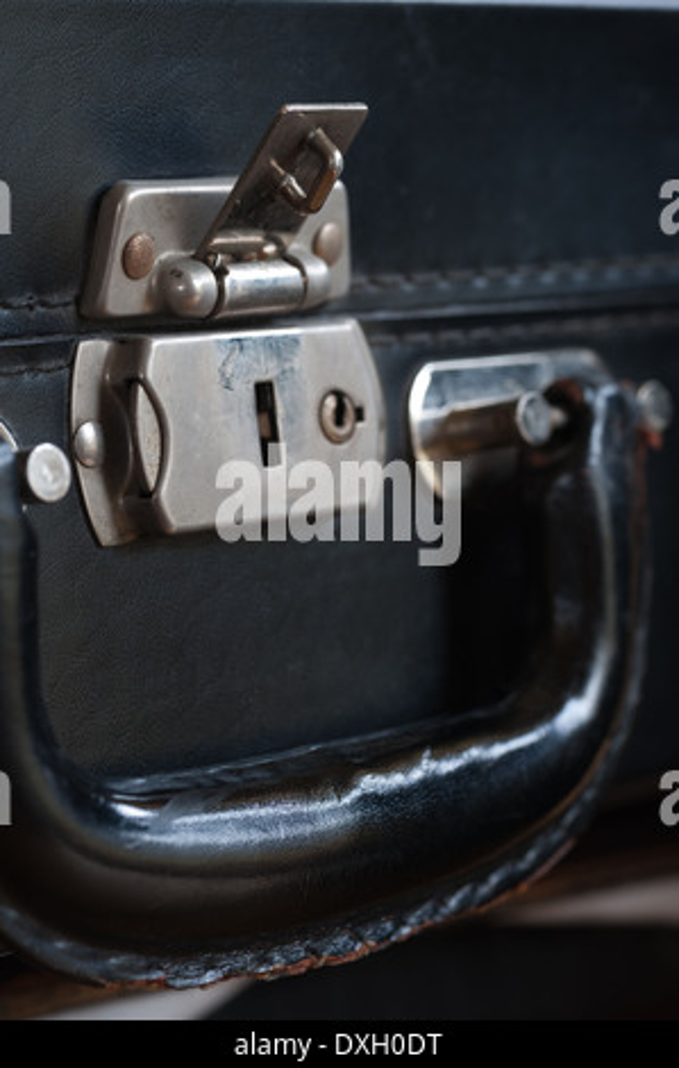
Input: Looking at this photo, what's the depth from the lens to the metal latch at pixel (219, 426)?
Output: 36.3 cm
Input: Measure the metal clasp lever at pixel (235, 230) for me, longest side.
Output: 5.3 cm
